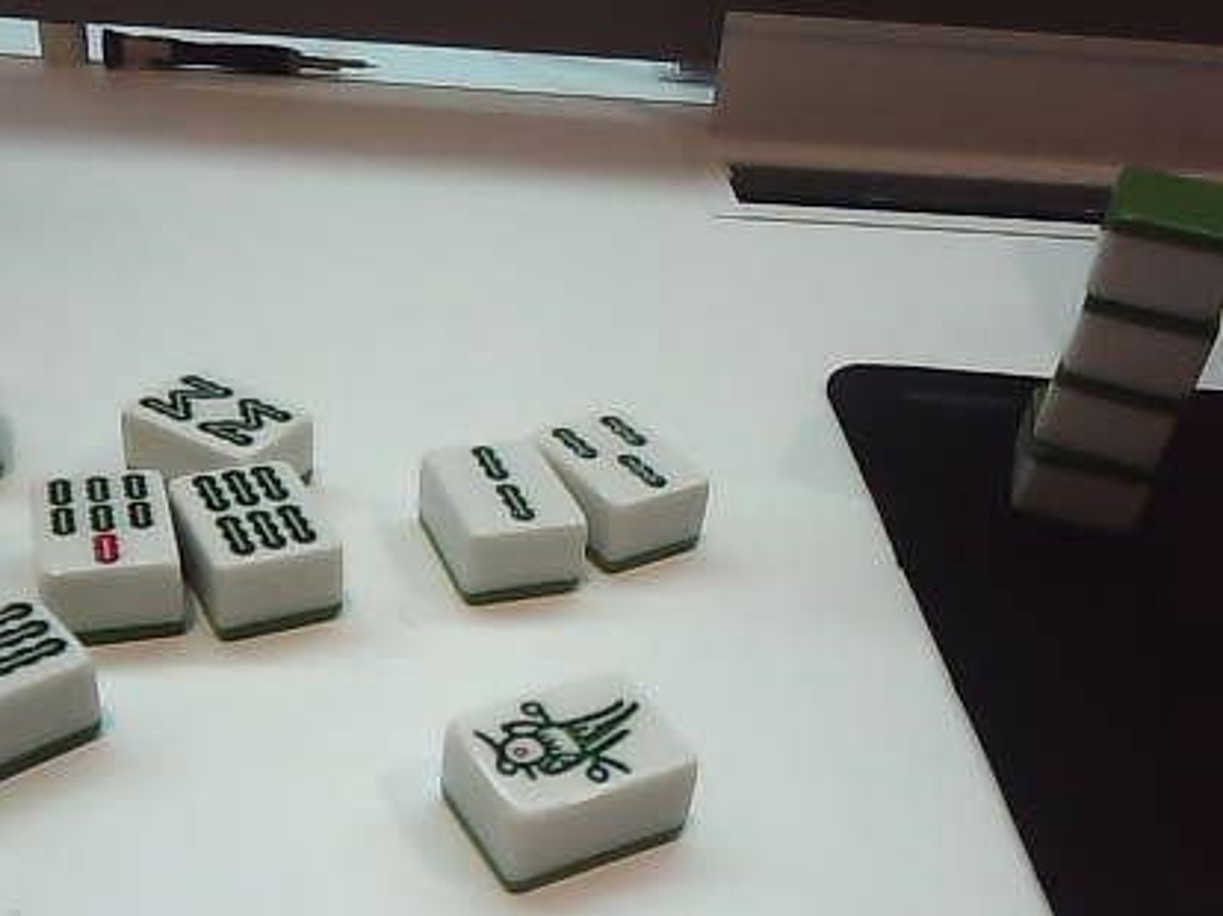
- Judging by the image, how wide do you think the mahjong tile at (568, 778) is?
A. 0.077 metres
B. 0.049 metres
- B.
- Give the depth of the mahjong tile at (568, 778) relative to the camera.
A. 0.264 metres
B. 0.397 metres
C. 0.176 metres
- A.
